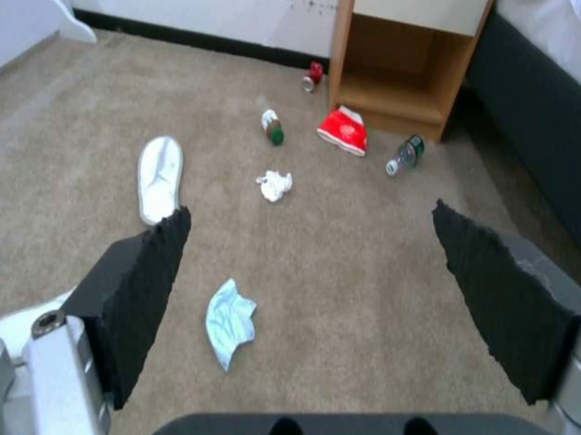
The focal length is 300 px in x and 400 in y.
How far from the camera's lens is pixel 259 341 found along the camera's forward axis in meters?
0.561

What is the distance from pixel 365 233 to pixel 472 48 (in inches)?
22.36

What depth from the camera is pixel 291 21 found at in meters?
1.198

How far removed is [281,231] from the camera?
72.7 cm

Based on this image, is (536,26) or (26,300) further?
(536,26)

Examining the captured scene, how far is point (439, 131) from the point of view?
3.430 ft

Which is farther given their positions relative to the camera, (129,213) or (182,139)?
(182,139)

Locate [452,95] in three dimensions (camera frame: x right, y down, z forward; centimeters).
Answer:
(53.6, -30.3, 98.8)

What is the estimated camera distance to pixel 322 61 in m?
1.264

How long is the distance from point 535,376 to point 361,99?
1030 mm

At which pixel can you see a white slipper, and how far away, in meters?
[160, 177], 0.746 meters

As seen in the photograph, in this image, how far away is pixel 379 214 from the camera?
0.807 m

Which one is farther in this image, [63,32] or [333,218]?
[63,32]

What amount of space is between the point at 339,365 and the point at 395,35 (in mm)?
1014

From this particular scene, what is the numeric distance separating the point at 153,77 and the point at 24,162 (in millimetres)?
465

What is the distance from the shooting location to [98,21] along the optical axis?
123.9cm

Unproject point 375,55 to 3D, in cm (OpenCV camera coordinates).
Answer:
(34.4, -49.2, 121.0)

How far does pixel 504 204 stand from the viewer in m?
0.899
